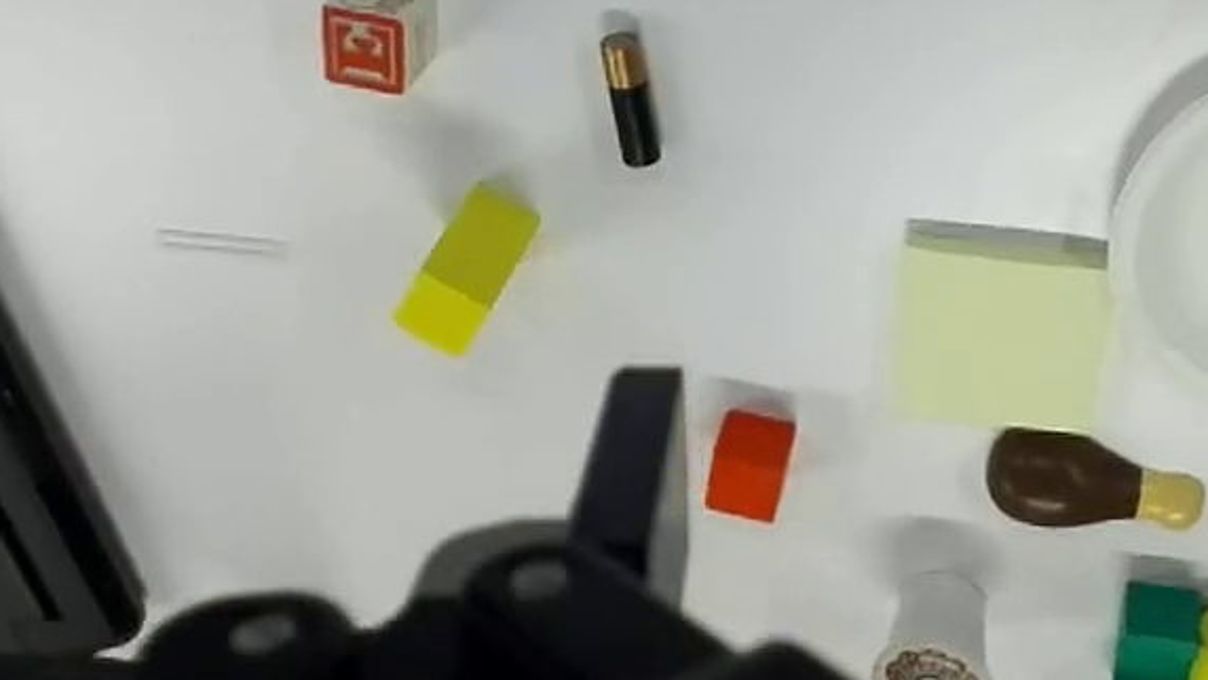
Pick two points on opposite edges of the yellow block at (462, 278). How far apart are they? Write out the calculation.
True span ≈ 6.4 cm
Edges: (425, 341), (510, 199)
Span in pixels = √((510 - 425)² + (341 - 199)²) = 165 px
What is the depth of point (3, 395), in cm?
66.0
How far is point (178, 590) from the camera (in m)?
0.752
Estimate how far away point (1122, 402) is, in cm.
59.2
